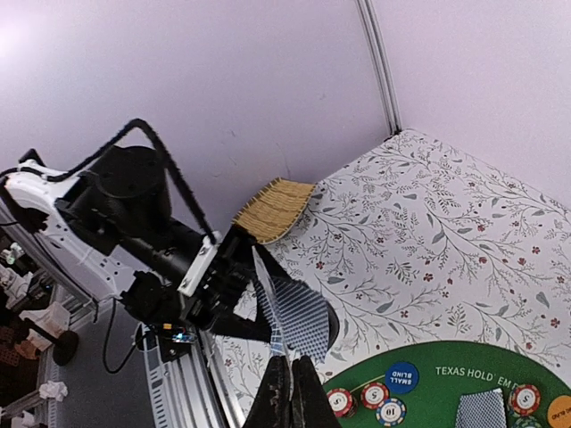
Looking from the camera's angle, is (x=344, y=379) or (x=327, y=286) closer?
(x=344, y=379)

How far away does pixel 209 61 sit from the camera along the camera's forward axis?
0.585 m

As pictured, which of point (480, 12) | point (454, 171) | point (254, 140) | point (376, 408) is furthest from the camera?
point (254, 140)

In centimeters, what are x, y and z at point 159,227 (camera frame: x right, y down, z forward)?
(-11.0, 1.3, 24.6)

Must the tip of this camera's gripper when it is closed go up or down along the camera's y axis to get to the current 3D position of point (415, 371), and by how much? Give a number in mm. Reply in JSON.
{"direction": "down", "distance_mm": 172}

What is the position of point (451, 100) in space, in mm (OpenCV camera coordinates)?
(380, -258, 600)

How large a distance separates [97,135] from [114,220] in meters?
0.464

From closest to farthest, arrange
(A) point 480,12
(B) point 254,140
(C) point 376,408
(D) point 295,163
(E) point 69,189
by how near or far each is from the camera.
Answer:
(E) point 69,189, (C) point 376,408, (A) point 480,12, (B) point 254,140, (D) point 295,163

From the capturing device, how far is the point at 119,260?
1.592 feet

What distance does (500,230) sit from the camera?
0.468m

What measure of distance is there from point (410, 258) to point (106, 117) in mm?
676

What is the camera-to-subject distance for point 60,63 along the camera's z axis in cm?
45.3

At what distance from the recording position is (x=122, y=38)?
488 mm

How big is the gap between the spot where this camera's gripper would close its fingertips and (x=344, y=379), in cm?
37.2

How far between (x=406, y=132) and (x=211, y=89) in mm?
535

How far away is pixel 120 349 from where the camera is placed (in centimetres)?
58.3

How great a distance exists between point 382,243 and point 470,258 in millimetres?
171

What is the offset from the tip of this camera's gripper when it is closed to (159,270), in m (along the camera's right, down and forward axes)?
(-0.122, 0.003, 0.174)

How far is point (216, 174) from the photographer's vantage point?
2.380 feet

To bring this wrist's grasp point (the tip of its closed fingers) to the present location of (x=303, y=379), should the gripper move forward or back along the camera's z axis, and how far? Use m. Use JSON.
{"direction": "back", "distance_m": 0.019}

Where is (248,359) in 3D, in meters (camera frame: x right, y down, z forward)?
(-0.067, 0.254, 0.479)

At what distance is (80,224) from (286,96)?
0.566m

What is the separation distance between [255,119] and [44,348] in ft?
3.033

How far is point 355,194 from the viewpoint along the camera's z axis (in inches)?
27.10

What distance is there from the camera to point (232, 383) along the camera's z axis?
45.3 cm

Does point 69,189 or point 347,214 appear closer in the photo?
point 69,189
